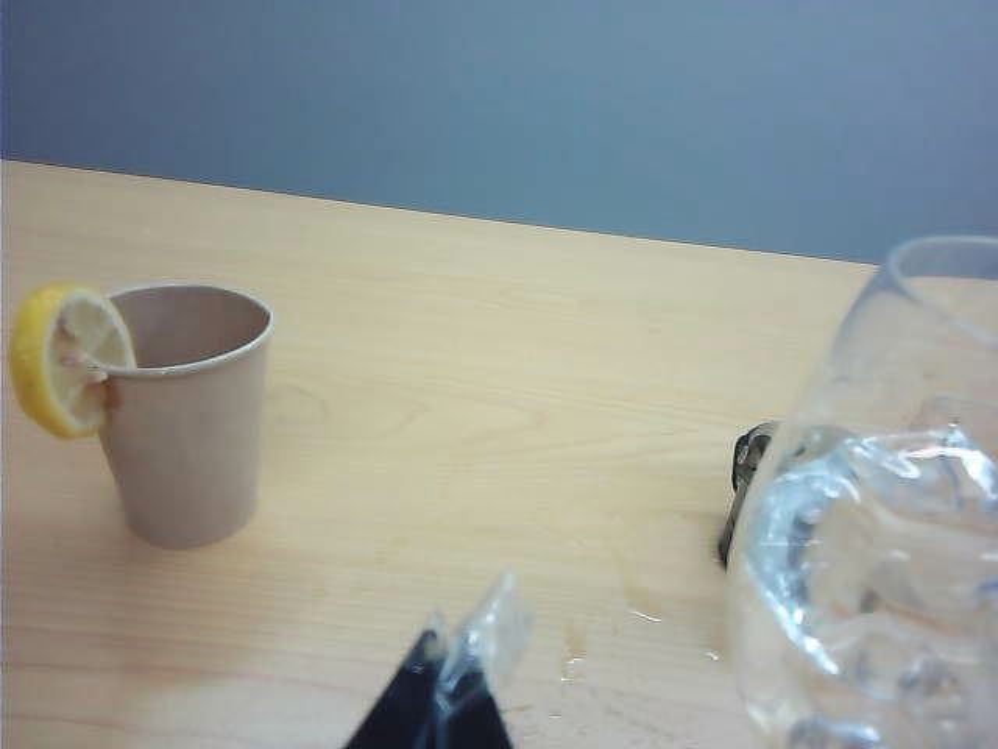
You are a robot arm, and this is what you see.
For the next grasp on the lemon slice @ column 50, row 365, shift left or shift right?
left
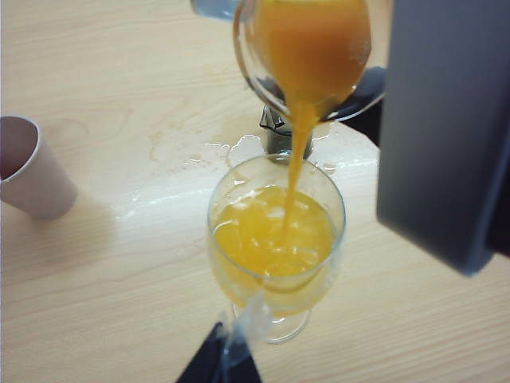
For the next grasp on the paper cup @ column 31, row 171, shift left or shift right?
left
